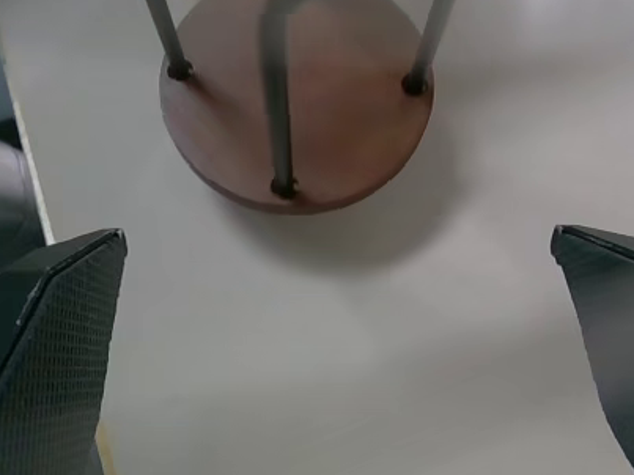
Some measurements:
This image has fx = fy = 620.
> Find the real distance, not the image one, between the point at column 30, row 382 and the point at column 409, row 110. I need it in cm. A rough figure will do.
22 centimeters or so.
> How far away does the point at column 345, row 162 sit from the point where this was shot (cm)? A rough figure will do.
26 centimeters, roughly.
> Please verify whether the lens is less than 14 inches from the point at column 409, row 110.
Yes
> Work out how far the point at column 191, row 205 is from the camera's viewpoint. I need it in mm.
260 millimeters from the camera.
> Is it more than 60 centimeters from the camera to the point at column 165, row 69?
No
